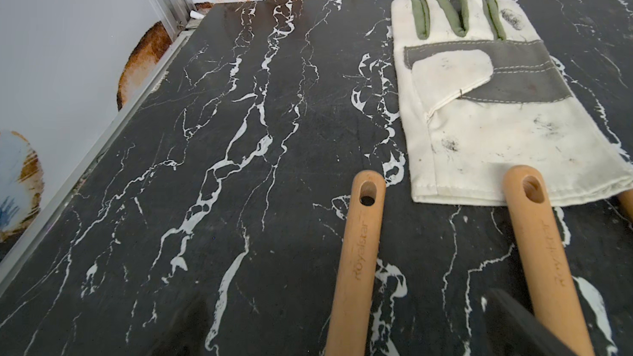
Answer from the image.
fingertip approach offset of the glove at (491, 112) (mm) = 139
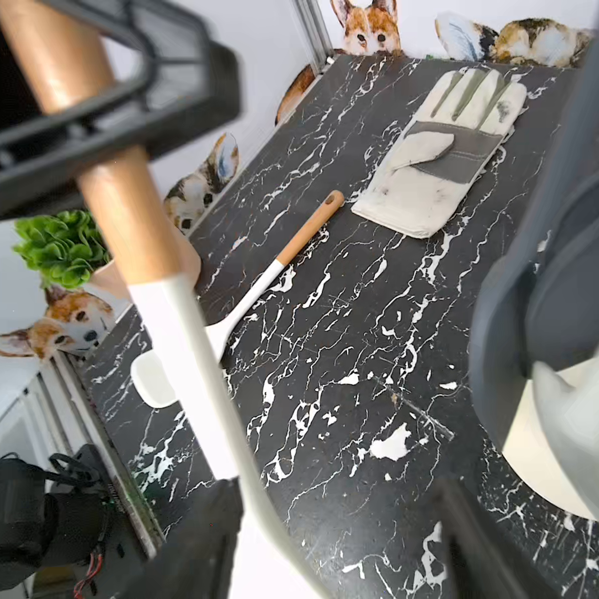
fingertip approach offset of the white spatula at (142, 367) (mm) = 271
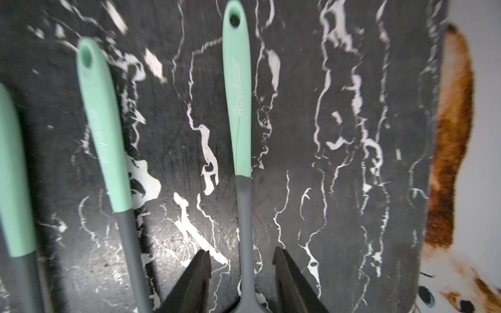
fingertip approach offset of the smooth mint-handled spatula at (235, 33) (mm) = 77
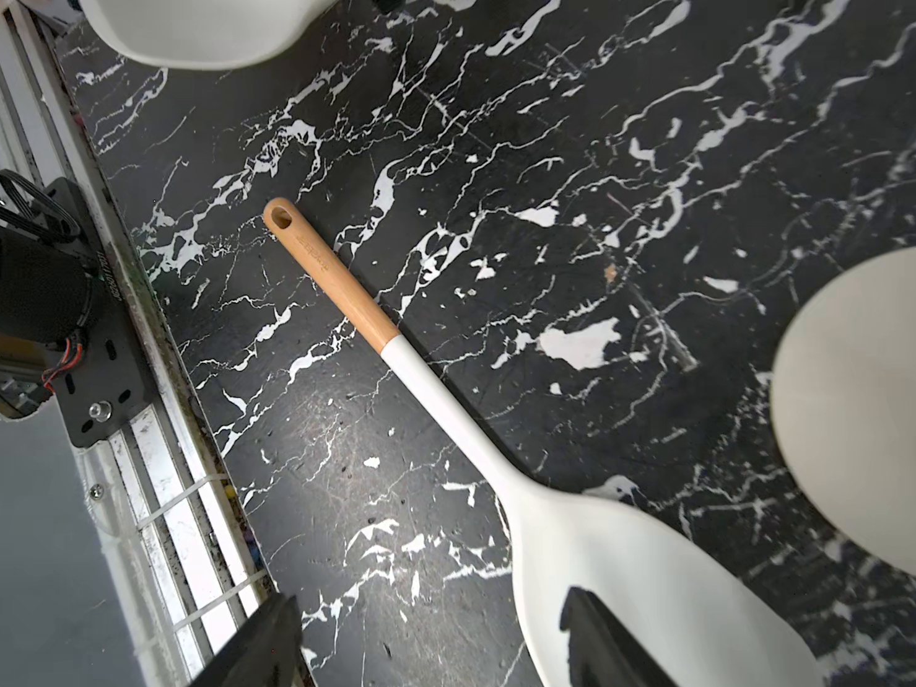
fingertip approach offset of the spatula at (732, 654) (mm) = 49
